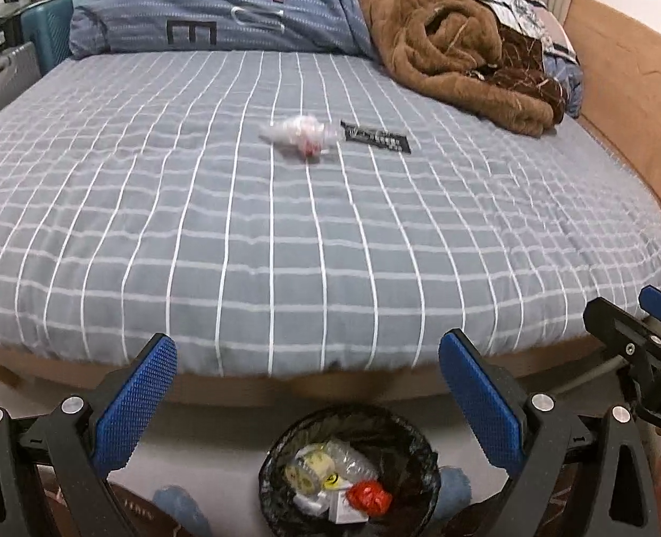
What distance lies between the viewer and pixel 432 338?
12.53 inches

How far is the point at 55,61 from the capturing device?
62.1cm

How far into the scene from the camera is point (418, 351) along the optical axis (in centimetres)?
31.8

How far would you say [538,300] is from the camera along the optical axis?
358 mm

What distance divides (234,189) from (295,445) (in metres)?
0.423

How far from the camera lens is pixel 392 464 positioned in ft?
1.723

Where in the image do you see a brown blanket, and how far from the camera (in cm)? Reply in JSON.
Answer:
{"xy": [458, 59], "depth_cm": 71.6}

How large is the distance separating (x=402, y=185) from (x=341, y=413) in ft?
1.190

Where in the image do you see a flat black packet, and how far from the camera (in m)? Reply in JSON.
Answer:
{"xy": [376, 140], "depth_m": 0.499}

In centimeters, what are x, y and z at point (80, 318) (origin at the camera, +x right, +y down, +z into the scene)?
(-24.7, 5.4, 25.3)

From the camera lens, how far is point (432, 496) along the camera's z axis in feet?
1.366

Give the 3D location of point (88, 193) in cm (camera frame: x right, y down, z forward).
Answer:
(-30.2, -9.0, 32.0)

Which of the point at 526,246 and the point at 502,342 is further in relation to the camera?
the point at 526,246

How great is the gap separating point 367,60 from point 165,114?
2.216 feet

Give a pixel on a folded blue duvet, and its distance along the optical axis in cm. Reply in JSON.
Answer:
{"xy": [224, 6], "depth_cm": 66.5}

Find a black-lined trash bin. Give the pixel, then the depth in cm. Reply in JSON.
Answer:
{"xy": [349, 484], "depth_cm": 55.2}

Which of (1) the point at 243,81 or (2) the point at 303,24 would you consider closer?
(1) the point at 243,81

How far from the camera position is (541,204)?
500 mm

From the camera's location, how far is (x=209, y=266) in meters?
0.297

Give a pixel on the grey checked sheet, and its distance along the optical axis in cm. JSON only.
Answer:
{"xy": [256, 240], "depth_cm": 32.7}

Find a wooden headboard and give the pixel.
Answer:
(655, 96)

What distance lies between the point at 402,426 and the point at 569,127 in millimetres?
1191

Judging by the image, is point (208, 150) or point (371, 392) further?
point (371, 392)
